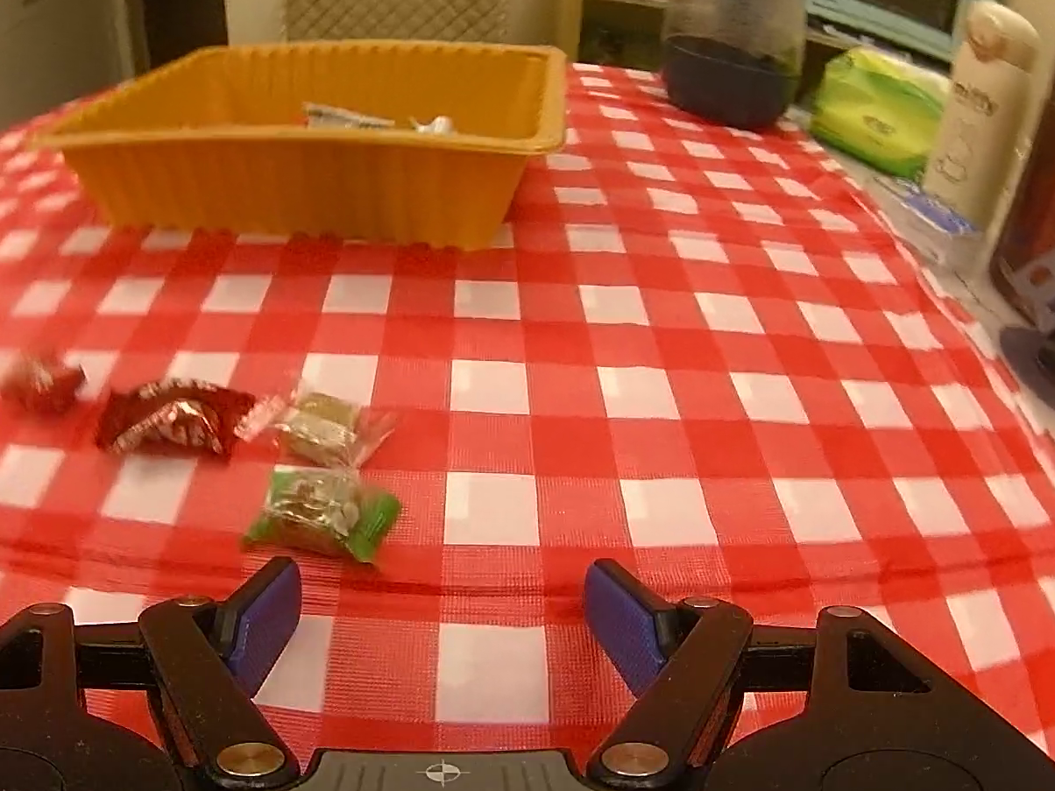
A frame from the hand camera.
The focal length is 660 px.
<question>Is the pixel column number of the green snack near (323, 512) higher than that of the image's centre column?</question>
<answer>No.</answer>
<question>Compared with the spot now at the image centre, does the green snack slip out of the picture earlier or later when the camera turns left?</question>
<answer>Later.</answer>
